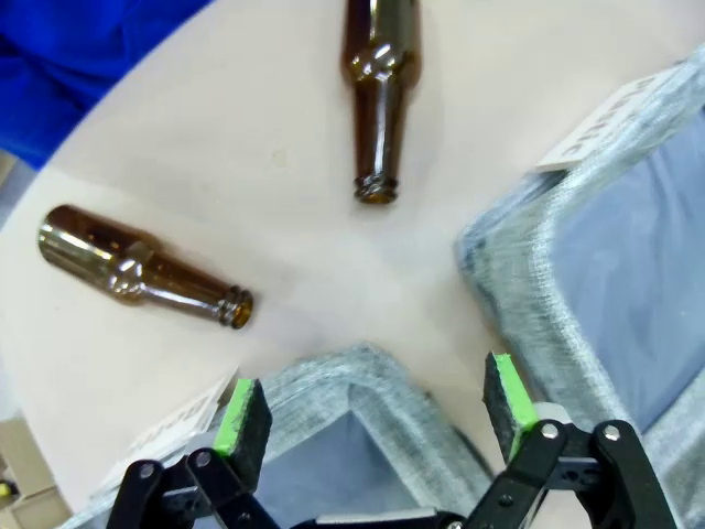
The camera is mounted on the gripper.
Operator: From where this photo was taken, how far away is the spot at (653,432) (cm)? Round it.
Robot: 20 cm
Operator: The spot at (85,250) vs the spot at (194,143): is the first one farther from the camera? Write 1 for yes and 0 for no.
Robot: 0
Operator: Roughly how far is the spot at (599,381) from the spot at (535,110) in the actual scene (cm)? Round it.
Robot: 20 cm
Operator: How far is the spot at (599,381) from me, looking through this camera (cm)? Round it.
Robot: 12 cm
Operator: What's the z-distance of the spot at (45,455) from the camera (cm)? Round it.
Robot: 27 cm
Operator: From this vantage point, how far off is the spot at (401,246) (cm)? Round it.
Robot: 25 cm
Operator: Looking at this photo, what's the depth of the spot at (535,110) (cm)? Round it.
Robot: 24 cm
